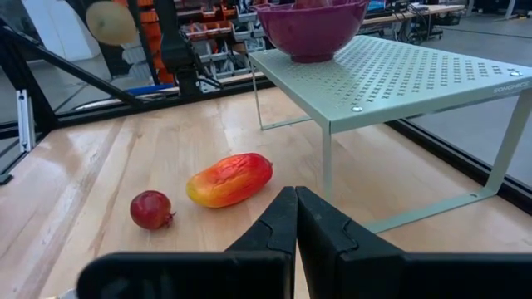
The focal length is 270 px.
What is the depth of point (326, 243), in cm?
6.4
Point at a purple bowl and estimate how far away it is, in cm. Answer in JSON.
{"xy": [309, 32], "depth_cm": 33.0}
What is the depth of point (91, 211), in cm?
39.3
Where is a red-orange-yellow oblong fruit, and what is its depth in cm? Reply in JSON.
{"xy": [229, 182], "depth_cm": 35.2}
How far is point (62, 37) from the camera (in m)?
4.421
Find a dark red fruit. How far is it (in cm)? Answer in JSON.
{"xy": [150, 207], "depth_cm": 32.9}
